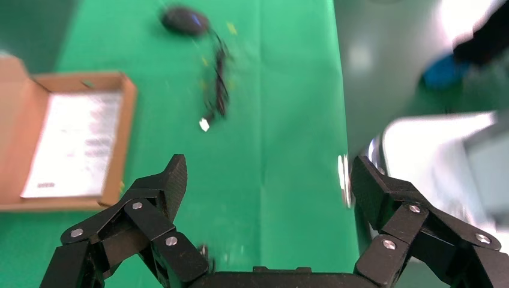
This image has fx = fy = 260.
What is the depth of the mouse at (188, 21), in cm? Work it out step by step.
True span ≈ 10.1 cm
Edge pixels: (161, 14), (209, 27)
Span in the image = sqrt((209 - 161)^2 + (27 - 14)^2) = 50 px
Depth = focal length * true span / span in the image = 260 * 10.1 / 50 = 52.5 cm
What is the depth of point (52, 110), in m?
0.478
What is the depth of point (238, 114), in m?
0.464
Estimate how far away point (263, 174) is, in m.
0.427
